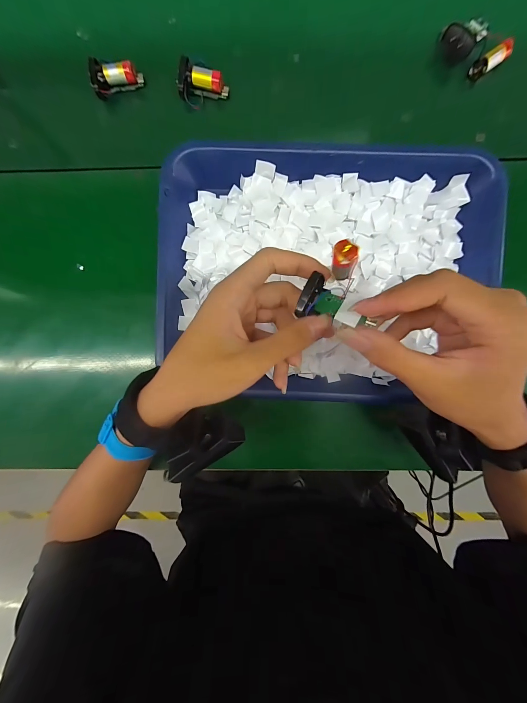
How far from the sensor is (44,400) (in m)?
0.30

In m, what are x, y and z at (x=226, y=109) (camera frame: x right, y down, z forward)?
(-0.041, -0.275, 0.295)

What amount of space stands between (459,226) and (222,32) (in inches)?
12.90

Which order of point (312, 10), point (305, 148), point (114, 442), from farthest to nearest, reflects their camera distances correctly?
point (312, 10) → point (305, 148) → point (114, 442)

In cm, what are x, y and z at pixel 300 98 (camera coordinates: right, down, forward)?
(4.3, -28.9, 29.7)

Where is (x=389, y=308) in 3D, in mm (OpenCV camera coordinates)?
(72, -25, 150)

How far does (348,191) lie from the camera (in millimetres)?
276

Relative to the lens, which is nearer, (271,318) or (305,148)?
(271,318)

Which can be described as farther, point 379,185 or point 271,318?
point 379,185

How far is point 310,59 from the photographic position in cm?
28.3

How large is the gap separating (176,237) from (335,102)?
245 mm

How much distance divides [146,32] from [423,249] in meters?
0.38

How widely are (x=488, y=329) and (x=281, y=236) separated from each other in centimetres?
20.3

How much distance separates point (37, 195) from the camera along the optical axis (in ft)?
1.36

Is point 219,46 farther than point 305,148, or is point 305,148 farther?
point 219,46

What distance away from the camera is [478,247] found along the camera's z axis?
26.6cm

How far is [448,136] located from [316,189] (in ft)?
0.57

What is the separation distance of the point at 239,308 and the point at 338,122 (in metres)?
0.30

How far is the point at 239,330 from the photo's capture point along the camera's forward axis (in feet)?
0.57

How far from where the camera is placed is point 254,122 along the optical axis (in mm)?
304

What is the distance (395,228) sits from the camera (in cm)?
27.3

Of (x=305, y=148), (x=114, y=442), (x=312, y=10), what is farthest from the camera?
(x=312, y=10)

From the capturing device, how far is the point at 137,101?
0.952 ft
